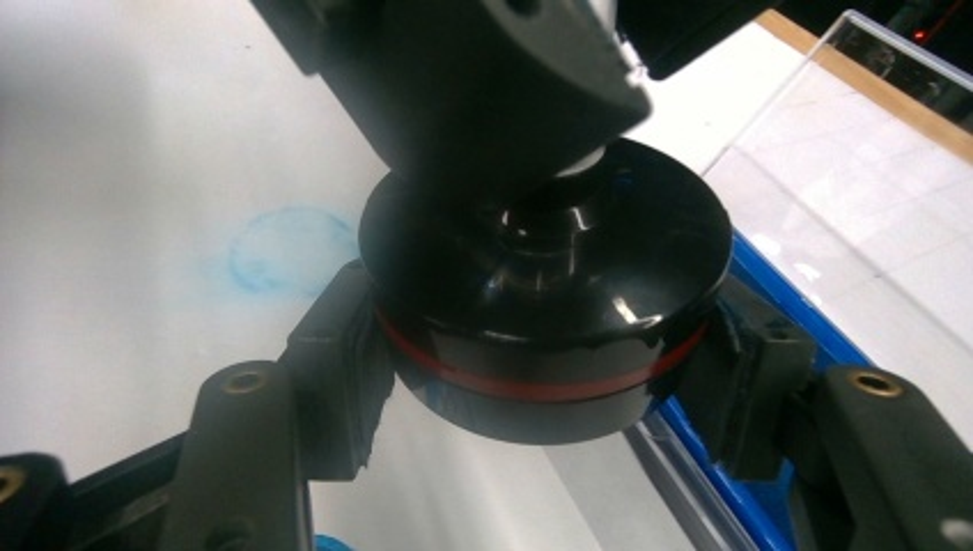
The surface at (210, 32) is 0.0 cm above the work surface.
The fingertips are 6.0 cm off the work surface.
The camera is 14.9 cm above the work surface.
